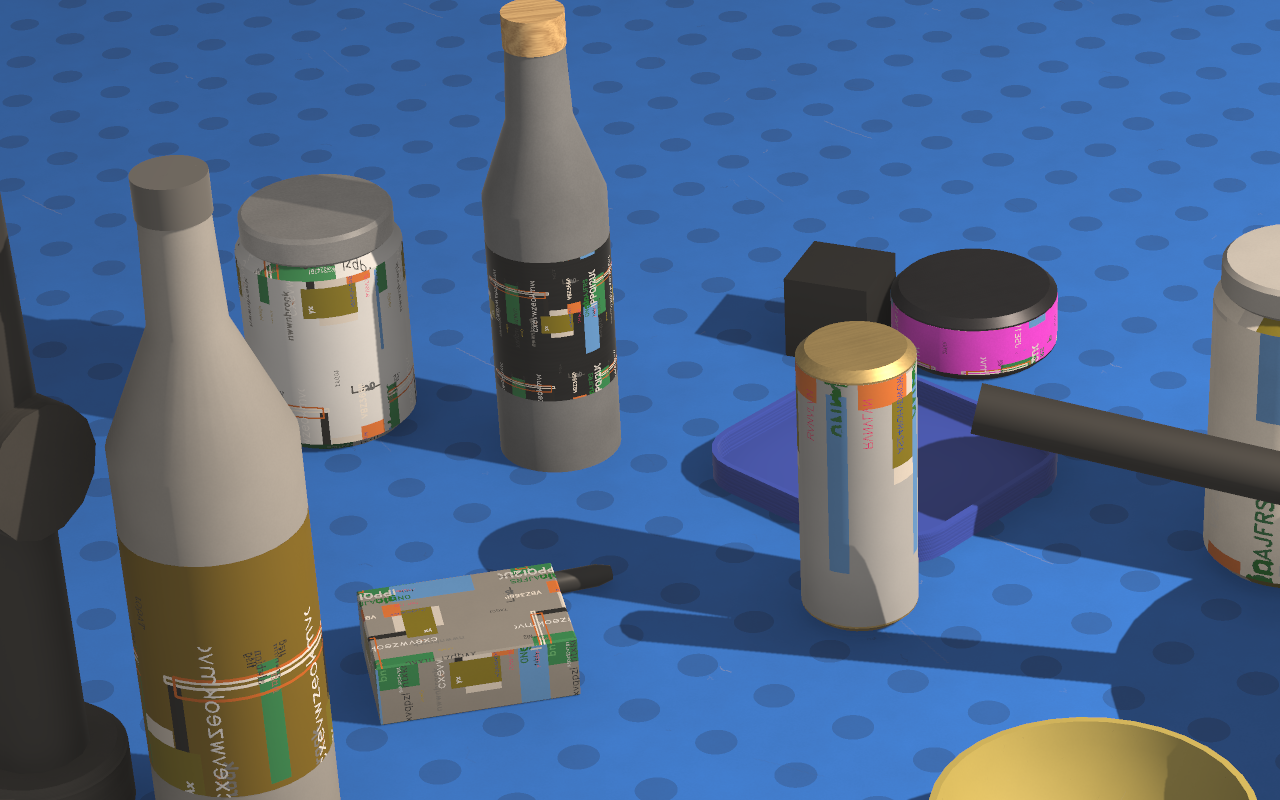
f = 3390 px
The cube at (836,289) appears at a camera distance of 1.71 m.
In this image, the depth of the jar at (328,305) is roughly 1.64 m.
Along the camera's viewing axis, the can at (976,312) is 1.70 m out.
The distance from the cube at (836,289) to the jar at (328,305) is 0.26 m.
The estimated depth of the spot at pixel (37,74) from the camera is 2.10 m.
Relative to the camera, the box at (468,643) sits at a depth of 1.47 m.
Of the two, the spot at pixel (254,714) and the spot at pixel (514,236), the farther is the spot at pixel (514,236).
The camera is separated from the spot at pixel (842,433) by 1.47 m.
